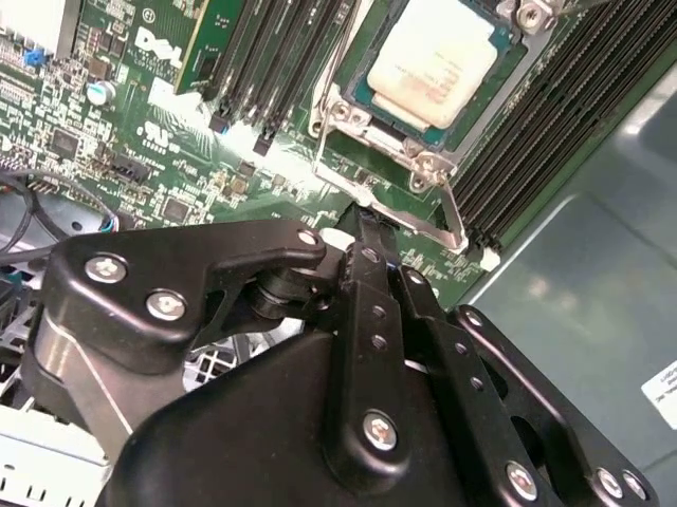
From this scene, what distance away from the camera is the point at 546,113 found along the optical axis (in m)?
0.185

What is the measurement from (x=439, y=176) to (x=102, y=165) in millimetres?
164

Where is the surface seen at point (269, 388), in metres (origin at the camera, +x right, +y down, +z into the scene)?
(-0.011, 0.022, 0.068)

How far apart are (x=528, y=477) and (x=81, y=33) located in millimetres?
216

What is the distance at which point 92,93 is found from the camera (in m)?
0.178

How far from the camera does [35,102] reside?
0.618 feet

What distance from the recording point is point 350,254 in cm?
12.2

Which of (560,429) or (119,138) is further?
(119,138)

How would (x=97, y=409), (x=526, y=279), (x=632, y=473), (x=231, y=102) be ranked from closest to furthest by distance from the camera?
(x=97, y=409) → (x=632, y=473) → (x=231, y=102) → (x=526, y=279)

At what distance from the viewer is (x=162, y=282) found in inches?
2.89

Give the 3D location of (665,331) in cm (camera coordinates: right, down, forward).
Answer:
(10.8, 2.6, 13.5)

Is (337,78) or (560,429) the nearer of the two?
(560,429)

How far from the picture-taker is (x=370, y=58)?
173mm

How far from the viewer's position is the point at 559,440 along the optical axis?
0.292ft

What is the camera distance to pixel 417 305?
0.112 meters

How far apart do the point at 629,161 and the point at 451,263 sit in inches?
3.70

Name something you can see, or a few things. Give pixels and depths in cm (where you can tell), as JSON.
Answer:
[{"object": "wire locking lever", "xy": [407, 221]}, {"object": "cpu cover", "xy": [349, 117], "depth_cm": 18.5}]
